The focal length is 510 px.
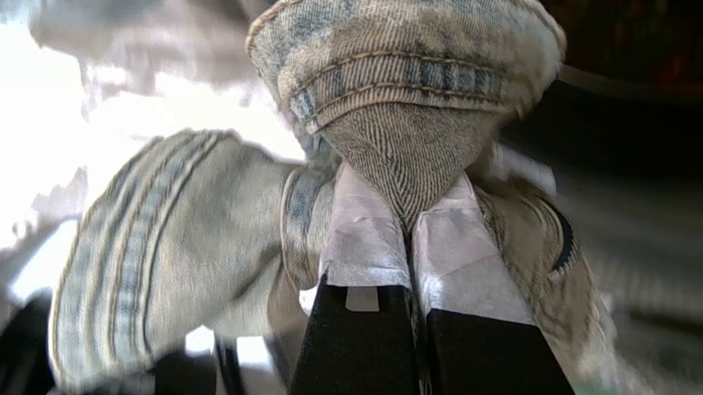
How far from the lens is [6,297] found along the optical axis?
0.63 meters

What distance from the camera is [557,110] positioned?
470mm

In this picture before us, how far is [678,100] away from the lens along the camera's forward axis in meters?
0.39

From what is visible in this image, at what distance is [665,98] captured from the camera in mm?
401
